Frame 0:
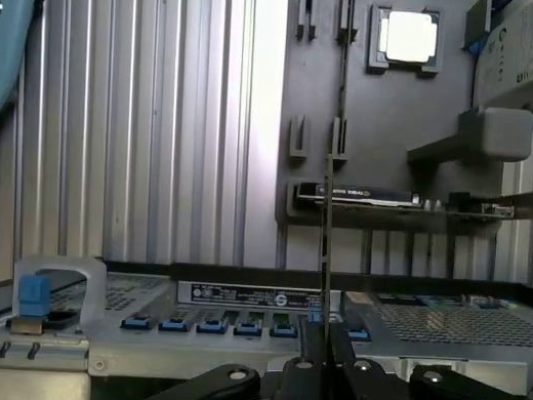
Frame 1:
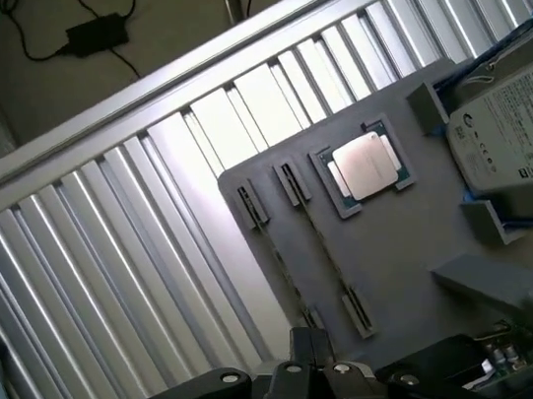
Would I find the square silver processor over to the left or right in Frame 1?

right

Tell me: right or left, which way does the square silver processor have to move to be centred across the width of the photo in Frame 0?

left

